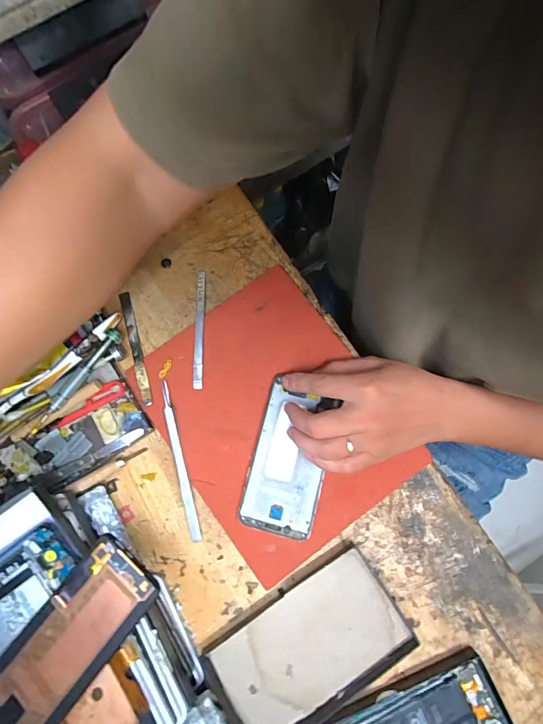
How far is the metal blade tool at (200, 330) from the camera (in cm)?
41.2
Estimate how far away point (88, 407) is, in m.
0.39
